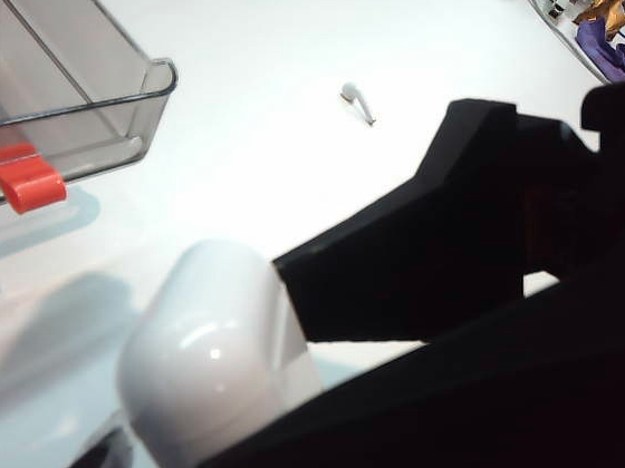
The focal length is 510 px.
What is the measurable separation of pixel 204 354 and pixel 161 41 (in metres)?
0.354

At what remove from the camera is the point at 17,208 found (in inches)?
6.37

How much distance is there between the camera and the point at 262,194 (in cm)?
32.2

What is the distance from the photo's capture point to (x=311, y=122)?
0.396 meters

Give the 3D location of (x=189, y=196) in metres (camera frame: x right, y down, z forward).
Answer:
(-0.070, -0.021, 0.293)

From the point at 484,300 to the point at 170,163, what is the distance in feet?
0.739

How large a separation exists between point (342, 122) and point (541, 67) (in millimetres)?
511

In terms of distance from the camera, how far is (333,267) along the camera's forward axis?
10.9 cm

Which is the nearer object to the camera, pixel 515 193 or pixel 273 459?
pixel 273 459

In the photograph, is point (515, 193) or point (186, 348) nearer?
point (186, 348)

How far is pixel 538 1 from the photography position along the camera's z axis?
100.5 centimetres

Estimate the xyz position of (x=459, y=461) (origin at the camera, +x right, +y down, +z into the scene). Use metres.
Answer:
(0.018, 0.029, 0.063)

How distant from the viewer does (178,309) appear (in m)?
0.070

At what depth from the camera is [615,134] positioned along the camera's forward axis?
4.29 inches

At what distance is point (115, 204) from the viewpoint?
26.7 cm

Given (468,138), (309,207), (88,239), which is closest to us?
(468,138)

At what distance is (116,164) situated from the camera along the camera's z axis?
0.693ft

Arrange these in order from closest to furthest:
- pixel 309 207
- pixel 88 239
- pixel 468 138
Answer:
pixel 468 138, pixel 88 239, pixel 309 207

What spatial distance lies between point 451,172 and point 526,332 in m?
0.058

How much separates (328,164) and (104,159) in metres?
0.195

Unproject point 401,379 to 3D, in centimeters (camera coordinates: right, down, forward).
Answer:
(1.1, 1.8, 6.3)

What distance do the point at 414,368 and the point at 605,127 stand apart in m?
0.083

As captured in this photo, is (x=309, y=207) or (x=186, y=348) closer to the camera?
(x=186, y=348)
